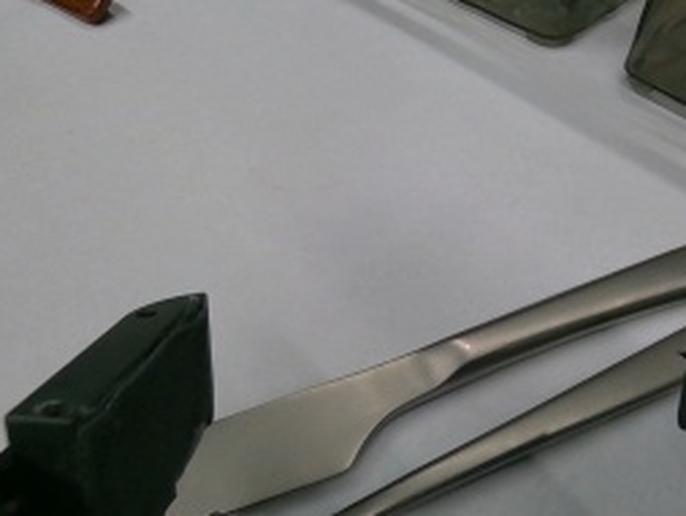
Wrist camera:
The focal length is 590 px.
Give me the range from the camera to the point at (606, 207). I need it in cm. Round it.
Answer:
16 centimeters
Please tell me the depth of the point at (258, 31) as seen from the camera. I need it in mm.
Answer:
239 millimeters
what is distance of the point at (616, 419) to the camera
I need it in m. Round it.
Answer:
0.12 meters
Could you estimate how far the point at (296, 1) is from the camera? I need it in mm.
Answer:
252 millimeters
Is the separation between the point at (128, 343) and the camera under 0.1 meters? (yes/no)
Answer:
Yes
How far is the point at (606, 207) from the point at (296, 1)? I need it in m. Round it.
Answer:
0.16 meters
